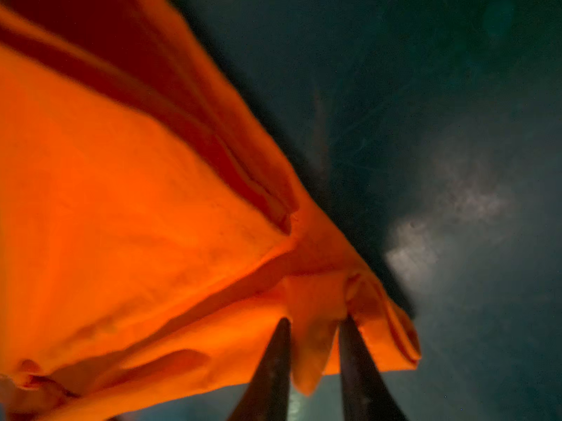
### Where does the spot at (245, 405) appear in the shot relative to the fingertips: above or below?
Below.

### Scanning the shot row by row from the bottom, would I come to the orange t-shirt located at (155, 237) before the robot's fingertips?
No.

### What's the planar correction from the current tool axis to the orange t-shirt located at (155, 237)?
Left 0.067 m, then up 0.026 m.

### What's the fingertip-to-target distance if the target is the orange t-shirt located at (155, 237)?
0.077 m.

